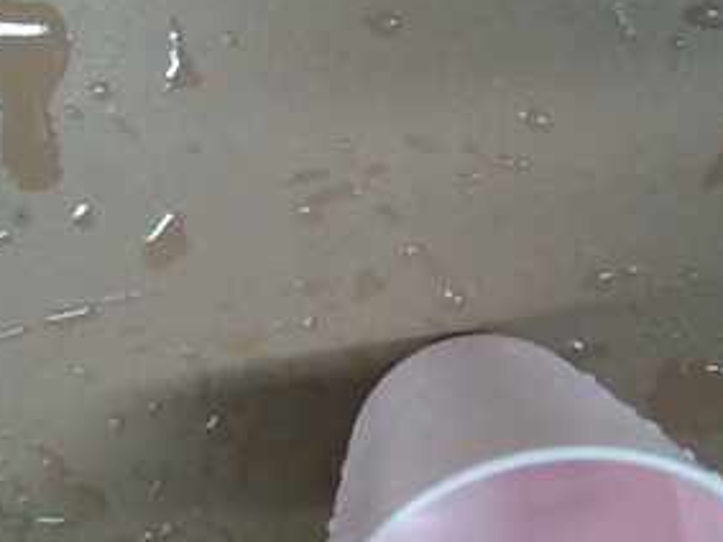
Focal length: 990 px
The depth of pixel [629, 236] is 0.22 m.
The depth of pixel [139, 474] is 0.22 m.
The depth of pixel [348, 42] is 0.20 m.
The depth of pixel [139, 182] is 0.21 m.
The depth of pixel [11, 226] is 0.21 m.
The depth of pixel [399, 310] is 0.22 m.
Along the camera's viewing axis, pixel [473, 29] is 0.20 m out.
